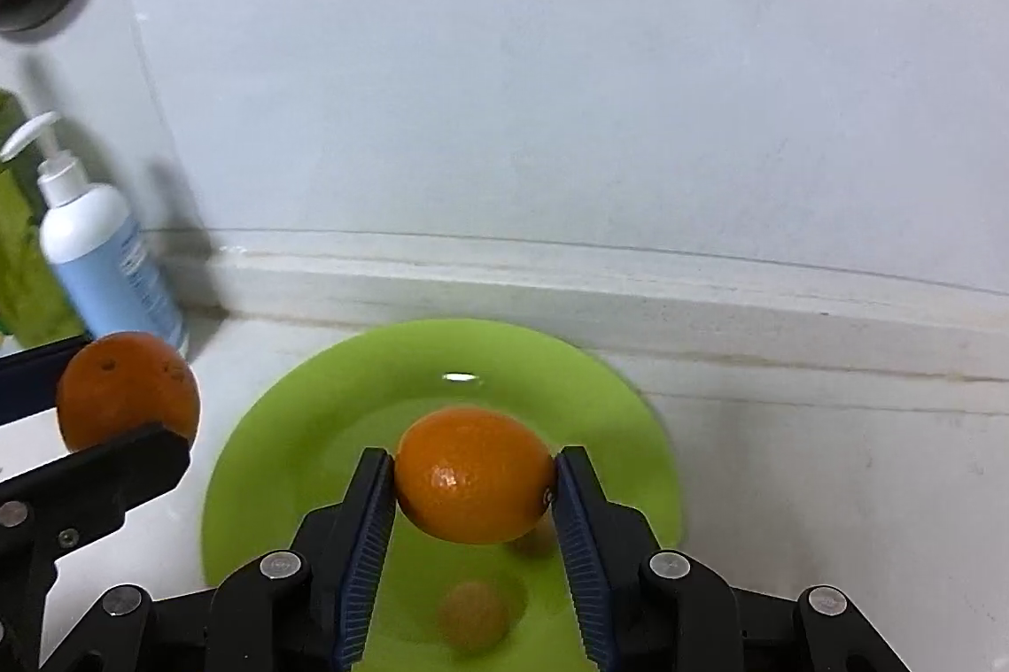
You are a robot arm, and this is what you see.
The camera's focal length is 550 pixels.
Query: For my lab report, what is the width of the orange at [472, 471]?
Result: 33 millimeters
